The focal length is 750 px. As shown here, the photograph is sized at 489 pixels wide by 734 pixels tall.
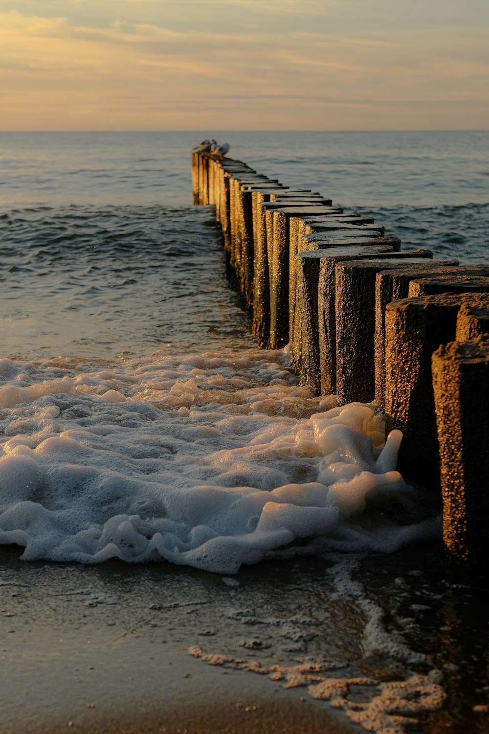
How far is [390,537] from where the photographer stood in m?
2.82

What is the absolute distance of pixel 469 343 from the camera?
2443 mm

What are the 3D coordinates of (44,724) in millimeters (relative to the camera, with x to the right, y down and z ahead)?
(-495, 884, 1854)

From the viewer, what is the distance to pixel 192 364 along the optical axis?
582cm

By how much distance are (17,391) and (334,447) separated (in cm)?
238

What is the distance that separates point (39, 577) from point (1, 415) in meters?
2.06

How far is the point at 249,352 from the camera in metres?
6.27

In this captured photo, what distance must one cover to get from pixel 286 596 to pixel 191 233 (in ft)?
37.4

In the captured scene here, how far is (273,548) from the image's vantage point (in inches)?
108

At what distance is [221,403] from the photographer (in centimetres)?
472

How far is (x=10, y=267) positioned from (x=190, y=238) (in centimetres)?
320

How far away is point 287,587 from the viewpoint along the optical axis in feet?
8.20

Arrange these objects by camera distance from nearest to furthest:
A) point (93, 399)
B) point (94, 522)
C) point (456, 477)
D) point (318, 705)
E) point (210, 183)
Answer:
point (318, 705), point (456, 477), point (94, 522), point (93, 399), point (210, 183)

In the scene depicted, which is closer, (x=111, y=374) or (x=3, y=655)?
(x=3, y=655)

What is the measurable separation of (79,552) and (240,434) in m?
1.42

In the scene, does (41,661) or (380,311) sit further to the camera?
(380,311)

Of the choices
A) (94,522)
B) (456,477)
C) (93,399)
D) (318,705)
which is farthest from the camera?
(93,399)

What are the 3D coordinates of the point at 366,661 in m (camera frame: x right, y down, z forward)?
(0.34, 0.82, 2.08)

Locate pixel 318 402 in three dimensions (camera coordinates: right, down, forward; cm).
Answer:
(42, 20, 430)

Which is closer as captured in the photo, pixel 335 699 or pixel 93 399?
pixel 335 699

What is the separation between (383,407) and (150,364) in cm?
283

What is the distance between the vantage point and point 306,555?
2.73 m

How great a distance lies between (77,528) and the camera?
295 centimetres
